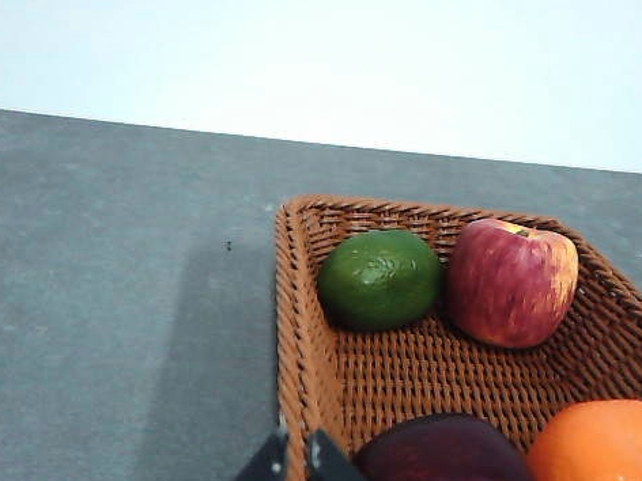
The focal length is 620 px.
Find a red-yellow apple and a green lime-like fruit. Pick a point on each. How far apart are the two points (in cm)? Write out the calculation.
Red-yellow apple: at (512, 272), depth ≈ 32.9 cm
Green lime-like fruit: at (382, 276), depth ≈ 33.5 cm
Difference in the image plane ≈ 6.8 cm
Depth difference = 33.5 - 32.9 = 0.6 cm
Distance = sqrt(difference in the image plane^2 + depth difference^2) = sqrt(6.8^2 + 0.6^2) = 6.8 cm
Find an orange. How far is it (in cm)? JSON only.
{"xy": [627, 472], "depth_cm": 20.8}
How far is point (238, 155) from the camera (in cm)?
65.8
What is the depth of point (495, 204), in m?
0.612
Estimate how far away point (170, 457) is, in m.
0.282
